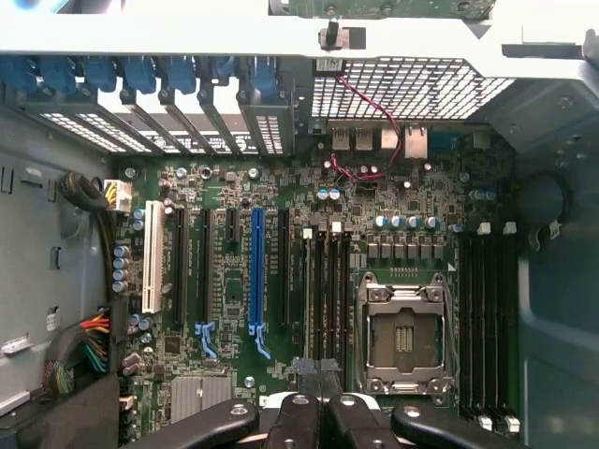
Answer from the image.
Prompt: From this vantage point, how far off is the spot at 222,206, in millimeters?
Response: ~297 mm

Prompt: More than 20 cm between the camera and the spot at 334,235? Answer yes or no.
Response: yes

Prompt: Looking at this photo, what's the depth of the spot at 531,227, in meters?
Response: ~0.277 m

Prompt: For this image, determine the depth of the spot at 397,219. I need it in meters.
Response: ~0.287 m

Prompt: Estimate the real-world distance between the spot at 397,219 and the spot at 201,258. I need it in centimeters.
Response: ~15.6 cm

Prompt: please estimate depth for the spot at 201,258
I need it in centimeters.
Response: ~29.0 cm

